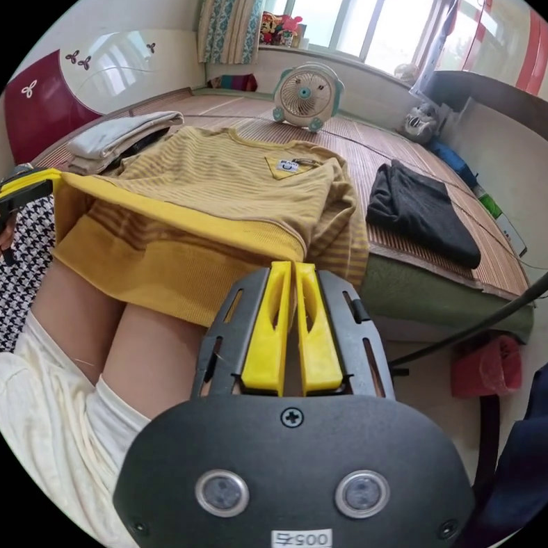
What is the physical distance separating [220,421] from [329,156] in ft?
2.016

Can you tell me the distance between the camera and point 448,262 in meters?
0.353

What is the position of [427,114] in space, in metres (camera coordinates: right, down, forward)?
(1.262, -1.385, 0.979)

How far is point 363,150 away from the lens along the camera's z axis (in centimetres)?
66.8

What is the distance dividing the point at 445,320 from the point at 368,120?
1.810m

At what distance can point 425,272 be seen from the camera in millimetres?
333

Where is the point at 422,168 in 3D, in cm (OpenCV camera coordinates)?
(74.0, -54.2, 71.8)

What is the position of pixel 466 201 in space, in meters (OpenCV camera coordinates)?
(0.927, -0.358, 0.611)

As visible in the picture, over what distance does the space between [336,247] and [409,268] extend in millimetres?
168

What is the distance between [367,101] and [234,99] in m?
1.178

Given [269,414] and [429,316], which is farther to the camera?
[429,316]

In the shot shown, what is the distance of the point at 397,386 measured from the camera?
2.133 ft

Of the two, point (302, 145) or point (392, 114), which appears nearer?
point (302, 145)

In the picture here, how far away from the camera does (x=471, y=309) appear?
0.339 m

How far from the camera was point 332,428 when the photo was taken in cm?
4.2

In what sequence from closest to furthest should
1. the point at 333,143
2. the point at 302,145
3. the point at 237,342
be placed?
the point at 237,342, the point at 302,145, the point at 333,143

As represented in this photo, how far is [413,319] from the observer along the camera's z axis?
375 millimetres

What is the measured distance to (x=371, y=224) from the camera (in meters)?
0.387

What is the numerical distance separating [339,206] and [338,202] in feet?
0.035

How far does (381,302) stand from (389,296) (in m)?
0.021

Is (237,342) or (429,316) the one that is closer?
(237,342)

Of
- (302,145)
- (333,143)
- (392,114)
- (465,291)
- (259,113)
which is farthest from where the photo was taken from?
(392,114)

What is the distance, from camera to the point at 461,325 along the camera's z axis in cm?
36.8
